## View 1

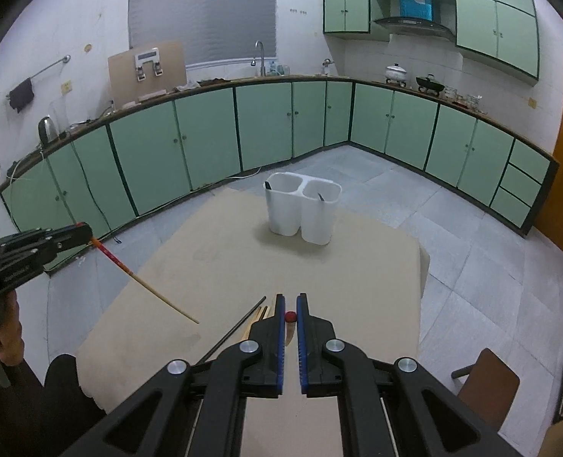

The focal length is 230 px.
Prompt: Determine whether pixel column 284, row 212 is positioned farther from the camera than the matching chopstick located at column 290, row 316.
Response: Yep.

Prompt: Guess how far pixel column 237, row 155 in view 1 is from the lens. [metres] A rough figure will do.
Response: It's roughly 1.7 meters from the lens.

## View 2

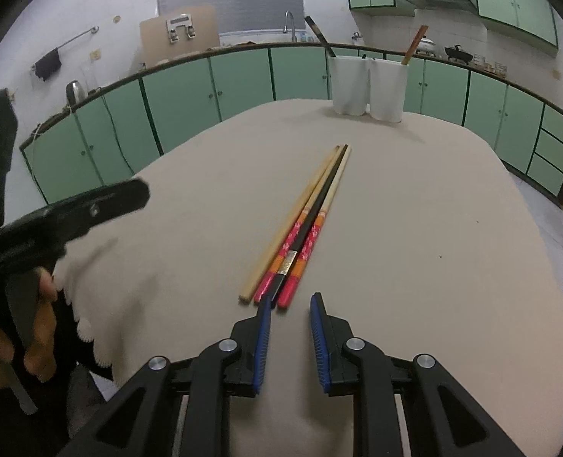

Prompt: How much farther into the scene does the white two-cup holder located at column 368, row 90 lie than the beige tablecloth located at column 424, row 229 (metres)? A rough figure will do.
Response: I'd say 0.2 meters.

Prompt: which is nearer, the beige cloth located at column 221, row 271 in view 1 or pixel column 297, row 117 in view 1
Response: Pretty sure it's the beige cloth located at column 221, row 271 in view 1.

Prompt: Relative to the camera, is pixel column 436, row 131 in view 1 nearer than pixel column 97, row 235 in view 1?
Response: Nope.

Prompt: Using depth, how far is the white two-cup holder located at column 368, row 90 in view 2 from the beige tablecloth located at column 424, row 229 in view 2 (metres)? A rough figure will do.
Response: My estimate is 0.3 meters.

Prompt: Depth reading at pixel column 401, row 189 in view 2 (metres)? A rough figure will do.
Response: I'd say 0.2 meters.

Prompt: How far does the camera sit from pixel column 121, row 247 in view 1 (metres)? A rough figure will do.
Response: Estimated at 1.3 meters.

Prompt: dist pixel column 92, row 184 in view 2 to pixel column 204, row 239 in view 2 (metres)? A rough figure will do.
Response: Just about 1.5 meters.

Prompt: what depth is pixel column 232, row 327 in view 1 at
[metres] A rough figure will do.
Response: Somewhere near 0.4 meters.

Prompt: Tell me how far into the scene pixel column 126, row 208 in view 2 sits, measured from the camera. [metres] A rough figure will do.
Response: The depth is 0.1 meters.

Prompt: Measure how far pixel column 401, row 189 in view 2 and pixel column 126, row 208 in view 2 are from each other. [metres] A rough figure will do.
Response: I'd say 0.2 meters.

